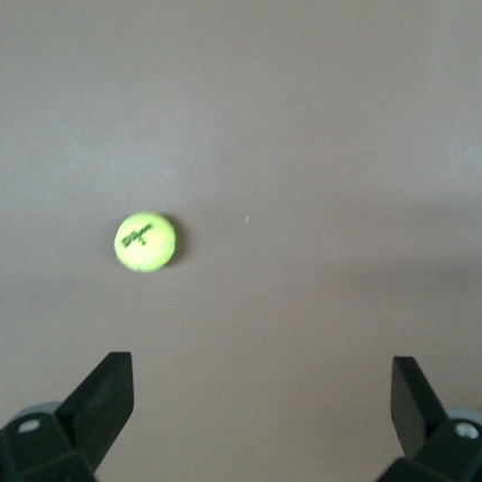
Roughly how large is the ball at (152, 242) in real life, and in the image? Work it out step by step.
True size: about 6.7 cm
Edge pixels: (115, 242), (175, 242)
Apparent size = 175 - 115 = 60 px
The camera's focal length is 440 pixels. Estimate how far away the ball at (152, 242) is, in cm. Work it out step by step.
Depth = focal length * true size / apparent size = 440 * 6.7 / 60 = 49.1 cm
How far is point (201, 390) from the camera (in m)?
0.571
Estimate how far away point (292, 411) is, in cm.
57.5
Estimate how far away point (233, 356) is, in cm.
56.8
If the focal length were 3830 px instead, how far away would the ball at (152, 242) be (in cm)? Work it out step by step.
Depth = focal length * true size / apparent size = 3830 * 6.7 / 60 = 427.7 cm
